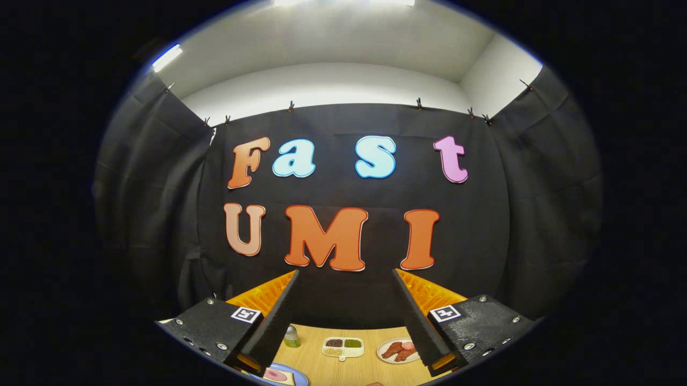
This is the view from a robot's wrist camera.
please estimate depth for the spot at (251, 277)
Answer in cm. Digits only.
78.1
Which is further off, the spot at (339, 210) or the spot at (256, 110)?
spot at (256, 110)
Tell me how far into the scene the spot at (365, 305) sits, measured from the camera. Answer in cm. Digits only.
65.6
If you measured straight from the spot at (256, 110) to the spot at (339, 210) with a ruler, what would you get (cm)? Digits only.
123.2
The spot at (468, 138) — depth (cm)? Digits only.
67.8
